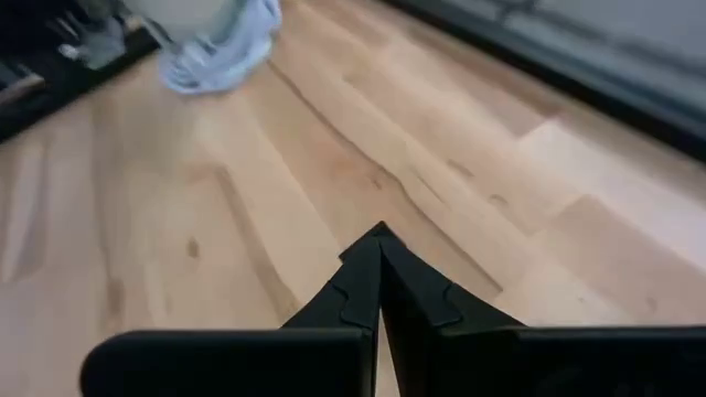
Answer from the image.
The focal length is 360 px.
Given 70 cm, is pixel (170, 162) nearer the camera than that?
Yep.
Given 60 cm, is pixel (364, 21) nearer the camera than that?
Yep.
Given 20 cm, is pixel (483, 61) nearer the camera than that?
Nope.
